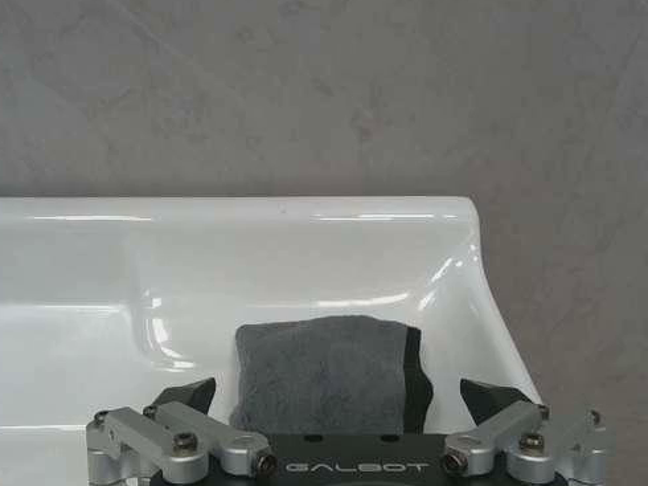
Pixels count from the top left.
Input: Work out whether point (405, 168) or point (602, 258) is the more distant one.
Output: point (602, 258)
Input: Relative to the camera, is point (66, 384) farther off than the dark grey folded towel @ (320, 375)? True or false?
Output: true
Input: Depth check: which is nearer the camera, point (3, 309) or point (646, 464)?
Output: point (3, 309)
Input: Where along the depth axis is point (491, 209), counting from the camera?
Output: about 37.2 centimeters
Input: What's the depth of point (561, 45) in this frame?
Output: about 30.3 centimeters
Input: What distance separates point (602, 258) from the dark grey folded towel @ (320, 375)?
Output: about 28.5 centimeters
